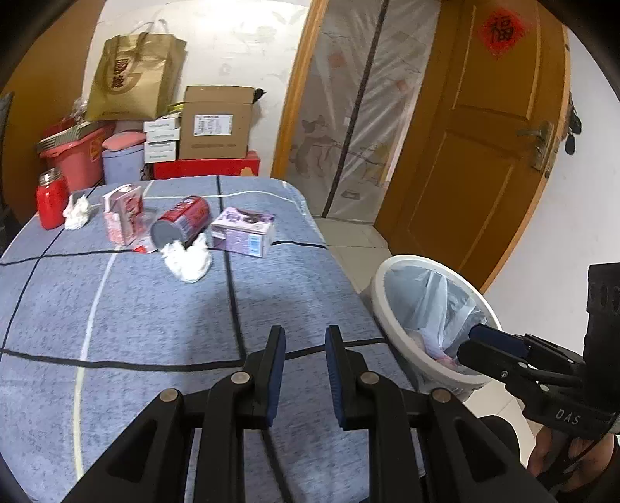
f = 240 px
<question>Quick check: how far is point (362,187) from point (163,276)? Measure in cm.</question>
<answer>147.3cm</answer>
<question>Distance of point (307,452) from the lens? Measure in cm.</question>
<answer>13.3cm</answer>
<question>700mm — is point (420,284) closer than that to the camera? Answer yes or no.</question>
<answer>yes</answer>
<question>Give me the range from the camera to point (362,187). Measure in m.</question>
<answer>1.491m</answer>
